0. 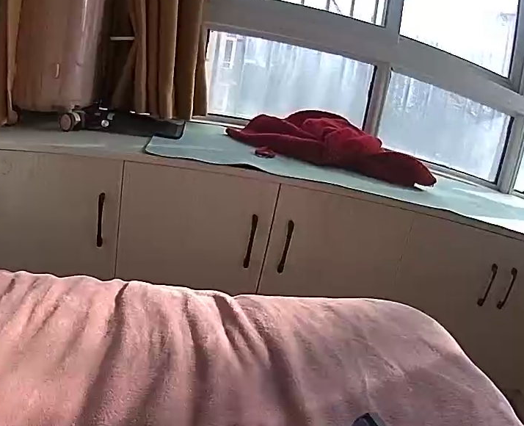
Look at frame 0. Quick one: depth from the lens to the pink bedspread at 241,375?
About 41.6 centimetres from the camera.

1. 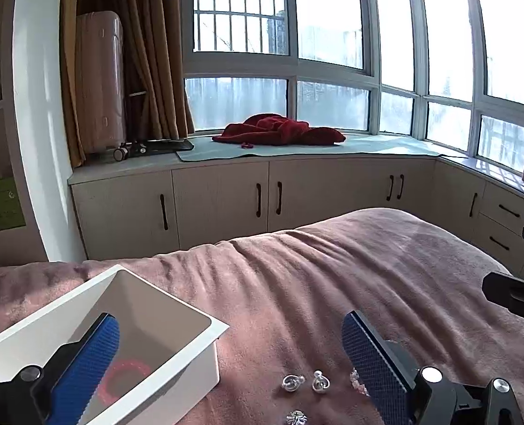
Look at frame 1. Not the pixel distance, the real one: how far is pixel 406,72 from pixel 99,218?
Somewhere around 232.5 centimetres.

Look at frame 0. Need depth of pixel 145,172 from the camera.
97.9 centimetres or so.

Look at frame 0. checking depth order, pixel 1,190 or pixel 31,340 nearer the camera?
The closer one is pixel 31,340.

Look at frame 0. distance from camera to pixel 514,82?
It's roughly 166.0 centimetres from the lens.

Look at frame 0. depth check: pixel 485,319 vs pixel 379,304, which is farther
Pixel 485,319 is farther.

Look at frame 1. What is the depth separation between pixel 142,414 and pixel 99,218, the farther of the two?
by 70.1 centimetres

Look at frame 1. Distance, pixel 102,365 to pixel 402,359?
Around 10.7 centimetres, point to point.

